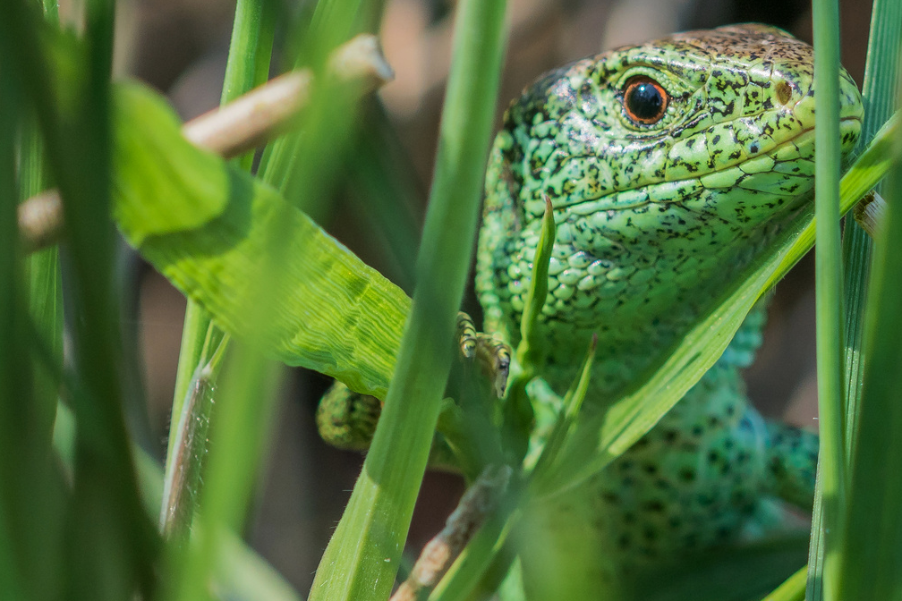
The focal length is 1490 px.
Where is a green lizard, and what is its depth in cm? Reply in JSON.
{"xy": [649, 267], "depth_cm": 8.0}
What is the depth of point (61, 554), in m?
0.04
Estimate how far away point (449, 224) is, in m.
0.05
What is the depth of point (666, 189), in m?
0.08
